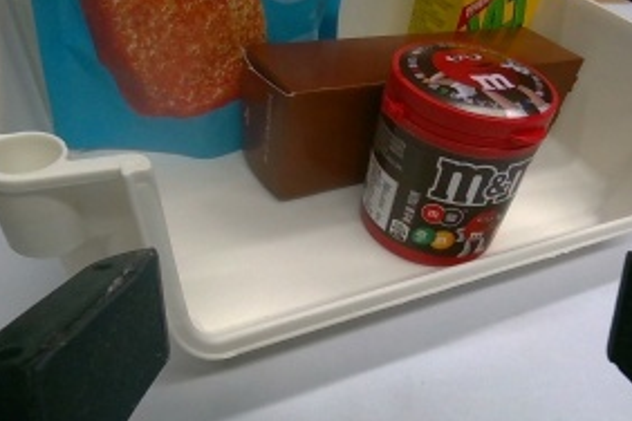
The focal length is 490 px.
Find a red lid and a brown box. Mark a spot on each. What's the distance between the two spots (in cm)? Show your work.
Red lid: pixel (465, 90), depth ≈ 16.8 cm
Brown box: pixel (312, 81), depth ≈ 19.6 cm
Difference in the image plane ≈ 5.6 cm
Depth difference = 19.6 - 16.8 = 2.8 cm
Total distance = √(difference in the image plane² + depth difference²) = √(5.6² + 2.8²) = 6.3 cm
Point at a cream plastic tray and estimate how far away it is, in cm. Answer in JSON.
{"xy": [276, 267], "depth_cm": 19.6}
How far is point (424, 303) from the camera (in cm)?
19.7
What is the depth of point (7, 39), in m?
0.161
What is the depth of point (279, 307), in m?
0.182
